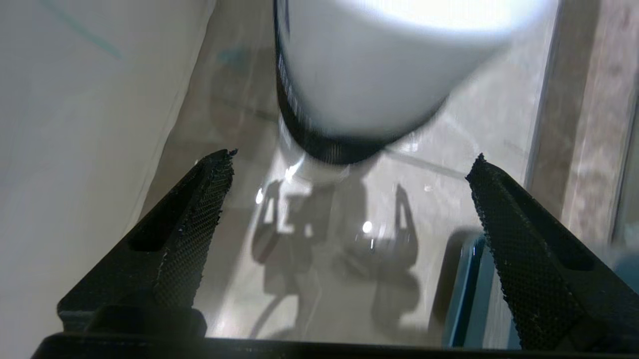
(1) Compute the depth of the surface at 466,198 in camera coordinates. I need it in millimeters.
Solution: 222
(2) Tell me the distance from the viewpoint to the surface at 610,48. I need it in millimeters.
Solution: 232
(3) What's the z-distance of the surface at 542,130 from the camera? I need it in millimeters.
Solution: 226
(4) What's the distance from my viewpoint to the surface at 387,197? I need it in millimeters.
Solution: 219
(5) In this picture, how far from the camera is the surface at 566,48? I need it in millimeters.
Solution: 228
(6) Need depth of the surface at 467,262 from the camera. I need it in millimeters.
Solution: 220
